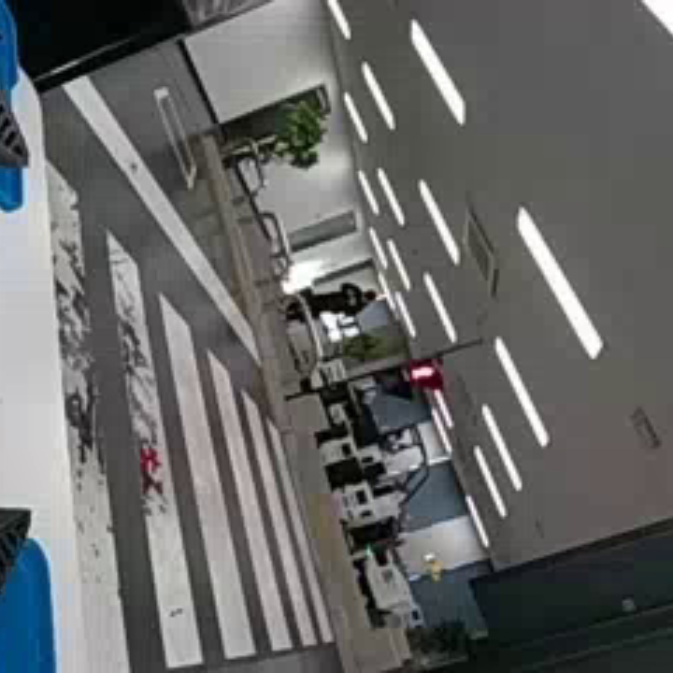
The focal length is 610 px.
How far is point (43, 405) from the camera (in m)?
0.644
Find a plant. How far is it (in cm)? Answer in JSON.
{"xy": [301, 133], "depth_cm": 859.3}
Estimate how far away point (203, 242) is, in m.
6.515
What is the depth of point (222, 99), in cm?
873.7
